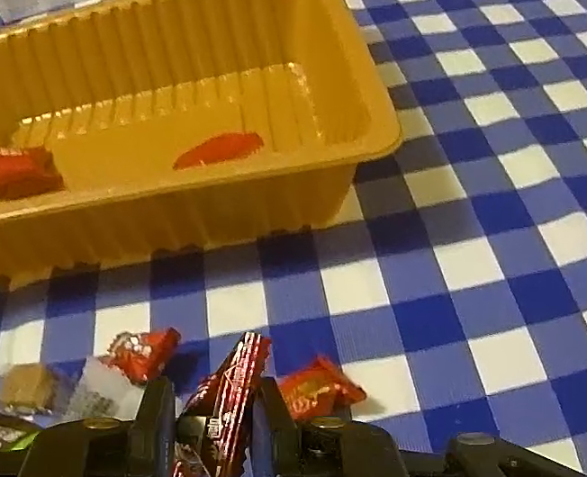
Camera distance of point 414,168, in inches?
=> 14.0 inches
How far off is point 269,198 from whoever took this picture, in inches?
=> 12.1 inches
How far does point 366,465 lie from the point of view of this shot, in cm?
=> 8.4 centimeters
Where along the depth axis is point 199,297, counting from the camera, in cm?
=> 31.3 centimeters
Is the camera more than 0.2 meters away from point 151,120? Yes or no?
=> yes
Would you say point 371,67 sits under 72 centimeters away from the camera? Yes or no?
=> yes
